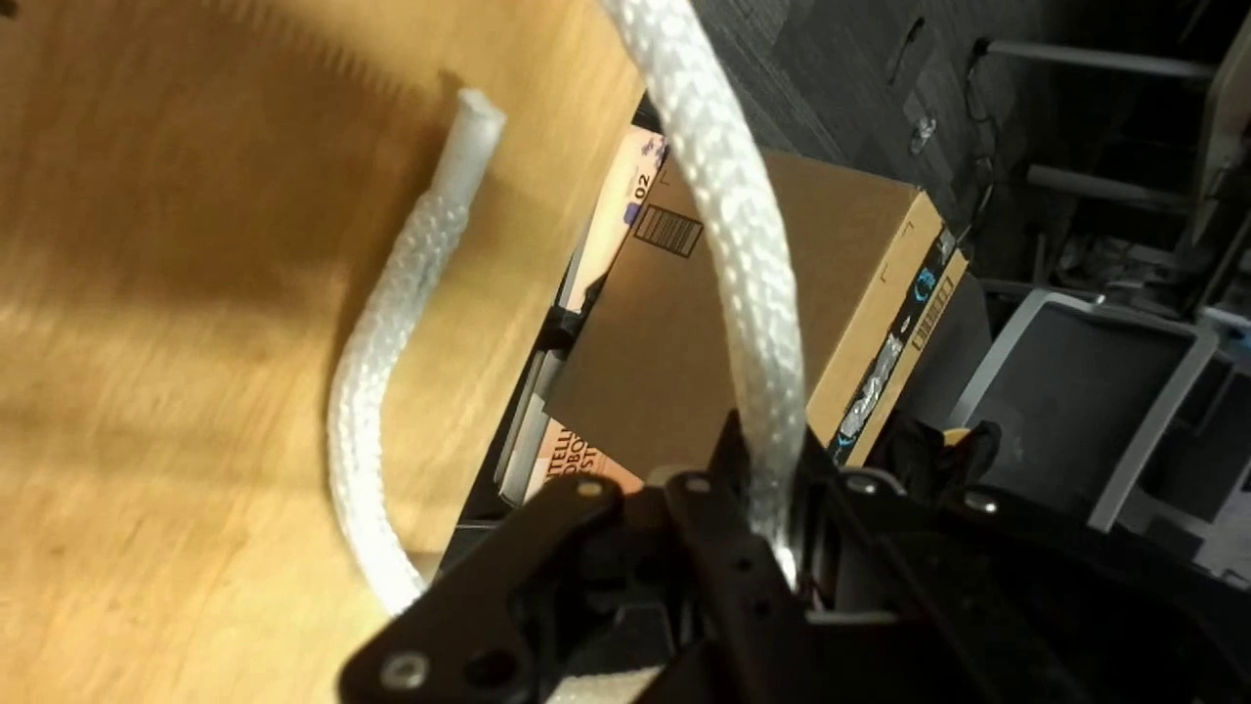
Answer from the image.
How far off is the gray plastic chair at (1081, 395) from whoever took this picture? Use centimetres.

124.3

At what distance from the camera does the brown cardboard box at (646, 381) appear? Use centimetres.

70.0

